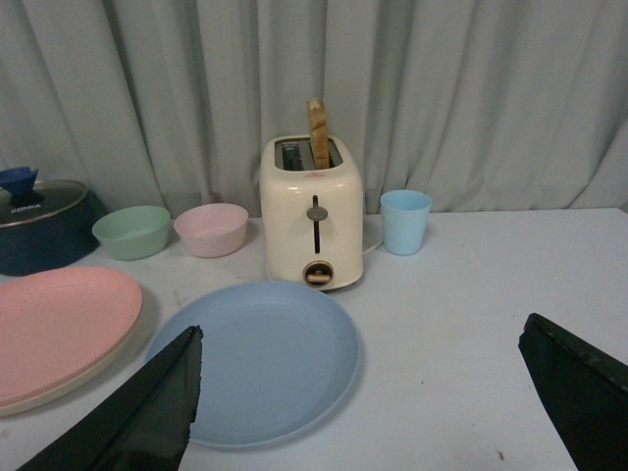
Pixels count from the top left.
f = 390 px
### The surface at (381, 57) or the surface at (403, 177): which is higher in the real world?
the surface at (381, 57)

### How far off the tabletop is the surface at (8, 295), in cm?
1.9 cm

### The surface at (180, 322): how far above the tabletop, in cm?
2.2 cm

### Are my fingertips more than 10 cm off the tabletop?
yes

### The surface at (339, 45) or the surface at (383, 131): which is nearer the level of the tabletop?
the surface at (383, 131)

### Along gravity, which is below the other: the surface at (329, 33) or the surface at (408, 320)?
the surface at (408, 320)

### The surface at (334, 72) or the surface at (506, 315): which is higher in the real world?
the surface at (334, 72)

